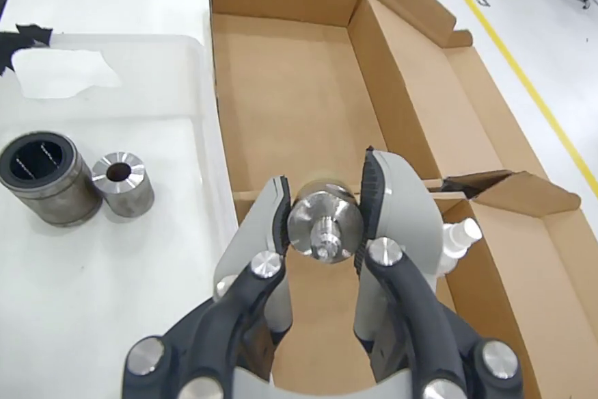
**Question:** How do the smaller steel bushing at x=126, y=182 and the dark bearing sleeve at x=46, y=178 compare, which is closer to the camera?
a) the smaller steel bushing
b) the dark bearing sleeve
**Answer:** b

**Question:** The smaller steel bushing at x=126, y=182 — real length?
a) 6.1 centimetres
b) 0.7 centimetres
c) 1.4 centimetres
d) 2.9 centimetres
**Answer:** a

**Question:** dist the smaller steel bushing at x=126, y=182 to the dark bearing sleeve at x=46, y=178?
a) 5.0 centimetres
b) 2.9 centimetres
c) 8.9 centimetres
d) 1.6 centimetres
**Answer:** a

